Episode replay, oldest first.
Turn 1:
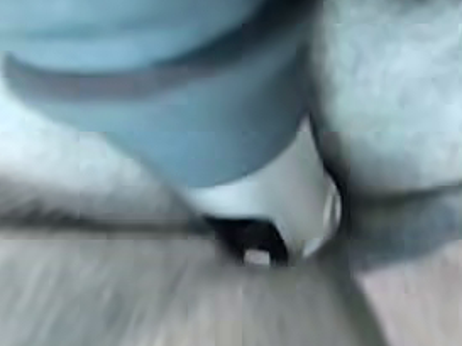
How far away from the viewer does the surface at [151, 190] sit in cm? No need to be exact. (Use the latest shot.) 9 cm
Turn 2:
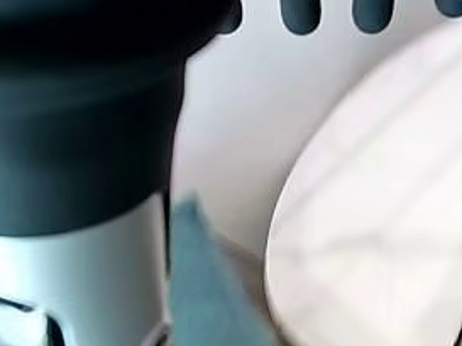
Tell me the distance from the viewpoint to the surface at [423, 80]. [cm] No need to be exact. 72 cm
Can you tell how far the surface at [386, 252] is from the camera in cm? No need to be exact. 60 cm
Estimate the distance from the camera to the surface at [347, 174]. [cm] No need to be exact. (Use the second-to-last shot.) 10 cm
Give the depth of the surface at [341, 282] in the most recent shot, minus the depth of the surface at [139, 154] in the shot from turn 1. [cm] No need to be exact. 53 cm
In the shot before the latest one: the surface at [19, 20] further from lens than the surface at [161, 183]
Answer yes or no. no
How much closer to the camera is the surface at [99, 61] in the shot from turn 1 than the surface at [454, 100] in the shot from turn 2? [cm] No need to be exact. 58 cm
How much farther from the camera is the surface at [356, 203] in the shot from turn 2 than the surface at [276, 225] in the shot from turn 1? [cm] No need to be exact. 58 cm
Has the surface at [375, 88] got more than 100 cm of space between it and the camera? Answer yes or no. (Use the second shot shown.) no
